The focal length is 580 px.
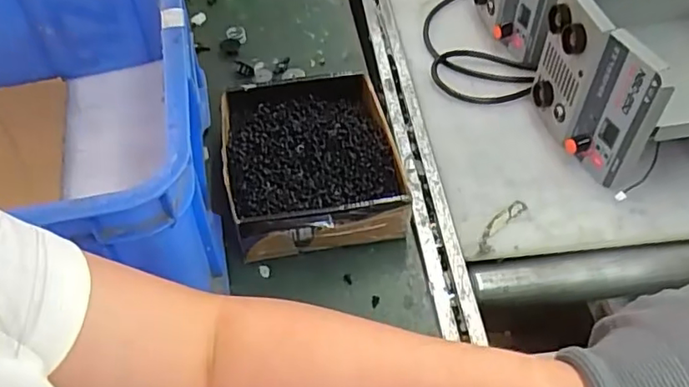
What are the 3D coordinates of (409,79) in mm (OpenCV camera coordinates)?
(85, -147, 753)

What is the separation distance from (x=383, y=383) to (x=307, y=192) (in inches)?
10.78

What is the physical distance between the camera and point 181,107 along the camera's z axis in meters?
0.418

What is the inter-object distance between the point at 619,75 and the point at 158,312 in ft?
1.558

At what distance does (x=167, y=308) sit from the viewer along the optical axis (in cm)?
32.0

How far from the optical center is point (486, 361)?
310mm

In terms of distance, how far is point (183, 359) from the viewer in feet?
1.034

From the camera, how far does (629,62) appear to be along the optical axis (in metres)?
0.543

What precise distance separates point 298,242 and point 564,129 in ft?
1.097

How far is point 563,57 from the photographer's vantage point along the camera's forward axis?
2.009ft

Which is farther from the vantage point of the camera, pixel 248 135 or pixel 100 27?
pixel 100 27

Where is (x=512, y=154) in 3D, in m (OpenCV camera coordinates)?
(0.190, -0.044, 0.660)

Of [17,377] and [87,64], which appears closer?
[17,377]

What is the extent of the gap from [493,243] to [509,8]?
1.130 ft

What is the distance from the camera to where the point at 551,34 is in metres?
0.641

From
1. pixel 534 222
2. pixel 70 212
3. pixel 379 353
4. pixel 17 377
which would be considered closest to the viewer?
pixel 17 377

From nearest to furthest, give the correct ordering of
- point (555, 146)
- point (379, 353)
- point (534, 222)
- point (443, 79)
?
1. point (379, 353)
2. point (534, 222)
3. point (555, 146)
4. point (443, 79)

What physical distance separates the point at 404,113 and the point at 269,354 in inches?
17.60

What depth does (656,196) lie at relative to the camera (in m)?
0.616

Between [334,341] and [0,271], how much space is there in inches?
6.81

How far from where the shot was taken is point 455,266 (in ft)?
1.867

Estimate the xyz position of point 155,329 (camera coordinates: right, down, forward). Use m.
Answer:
(-0.099, 0.072, 0.306)

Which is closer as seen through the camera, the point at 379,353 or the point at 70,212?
the point at 379,353
